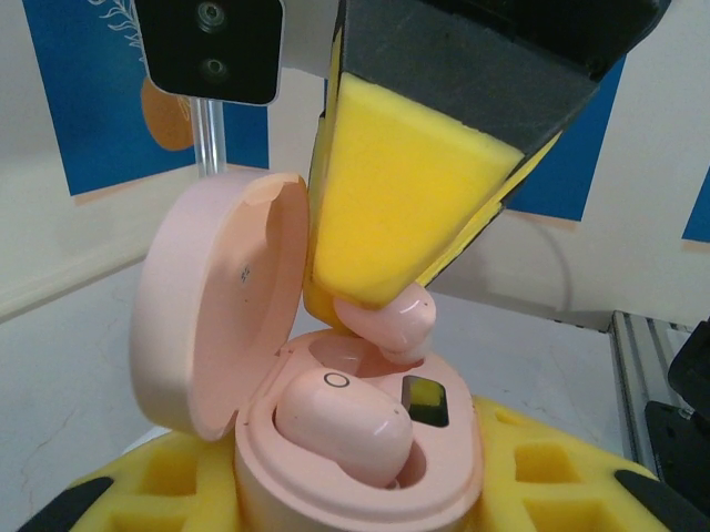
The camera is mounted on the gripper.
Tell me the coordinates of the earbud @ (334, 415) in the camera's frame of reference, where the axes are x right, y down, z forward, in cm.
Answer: (-0.3, 2.1, 6.2)
